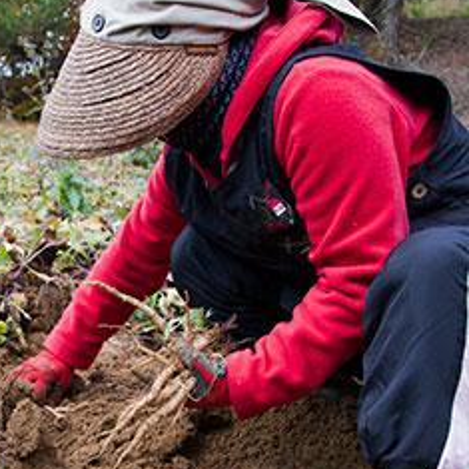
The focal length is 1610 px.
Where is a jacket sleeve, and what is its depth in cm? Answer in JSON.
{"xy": [336, 218], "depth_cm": 191.9}
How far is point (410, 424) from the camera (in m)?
1.795
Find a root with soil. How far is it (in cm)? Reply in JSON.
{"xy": [160, 396], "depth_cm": 213.9}
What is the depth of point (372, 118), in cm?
189.3
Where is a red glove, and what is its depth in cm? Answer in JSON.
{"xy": [206, 380], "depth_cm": 204.7}
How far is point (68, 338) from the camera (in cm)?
235.8
